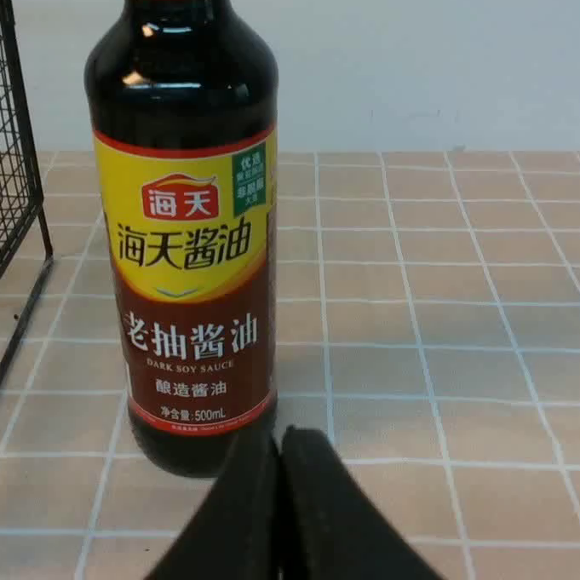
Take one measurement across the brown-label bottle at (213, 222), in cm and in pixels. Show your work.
Actual span: about 6.1 cm
Opposite edges: (106, 222), (276, 222)
Apparent span = 276 - 106 = 170 px
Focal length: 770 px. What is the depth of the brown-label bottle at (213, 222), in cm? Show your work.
Depth = focal length * actual span / apparent span = 770 * 6.1 / 170 = 27.6 cm
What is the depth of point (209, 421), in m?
0.314
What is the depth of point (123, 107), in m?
0.239
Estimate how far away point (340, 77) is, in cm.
59.3
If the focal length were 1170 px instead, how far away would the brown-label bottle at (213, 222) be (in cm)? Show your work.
Depth = focal length * actual span / apparent span = 1170 * 6.1 / 170 = 42.0 cm
